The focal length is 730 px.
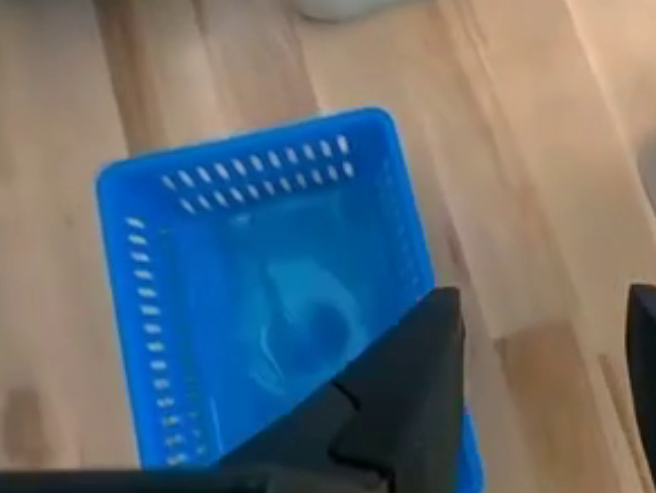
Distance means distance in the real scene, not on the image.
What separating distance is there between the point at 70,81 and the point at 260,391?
17.1cm

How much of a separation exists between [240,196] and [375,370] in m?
0.264

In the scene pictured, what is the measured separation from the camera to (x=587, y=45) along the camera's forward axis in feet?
1.143

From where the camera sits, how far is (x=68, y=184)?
0.359m

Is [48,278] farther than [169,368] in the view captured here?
Yes

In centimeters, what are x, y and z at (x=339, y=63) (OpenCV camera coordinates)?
(0.7, -9.0, 35.8)

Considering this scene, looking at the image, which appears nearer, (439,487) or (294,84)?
(439,487)

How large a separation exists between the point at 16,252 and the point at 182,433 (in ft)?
0.396

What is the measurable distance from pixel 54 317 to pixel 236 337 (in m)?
0.078

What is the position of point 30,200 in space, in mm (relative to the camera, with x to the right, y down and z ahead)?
(-130, -22, 359)

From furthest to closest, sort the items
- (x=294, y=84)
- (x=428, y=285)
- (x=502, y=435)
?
1. (x=294, y=84)
2. (x=502, y=435)
3. (x=428, y=285)

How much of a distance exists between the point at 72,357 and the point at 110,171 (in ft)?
0.317

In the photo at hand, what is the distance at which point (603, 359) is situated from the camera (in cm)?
32.3

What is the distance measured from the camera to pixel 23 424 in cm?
34.3

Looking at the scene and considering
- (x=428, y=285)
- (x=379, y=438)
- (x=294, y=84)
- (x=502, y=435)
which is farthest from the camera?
(x=294, y=84)

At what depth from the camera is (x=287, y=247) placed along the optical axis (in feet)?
1.127

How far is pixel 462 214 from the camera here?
34.0 cm

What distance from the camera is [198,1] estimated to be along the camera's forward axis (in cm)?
36.9

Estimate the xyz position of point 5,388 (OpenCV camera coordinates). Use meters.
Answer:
(-0.132, 0.059, 0.346)

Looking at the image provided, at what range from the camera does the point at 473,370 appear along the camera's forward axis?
12.92 inches

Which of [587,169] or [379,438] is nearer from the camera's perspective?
[379,438]

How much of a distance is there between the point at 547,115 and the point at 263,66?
0.141m

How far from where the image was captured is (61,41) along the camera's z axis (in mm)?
372
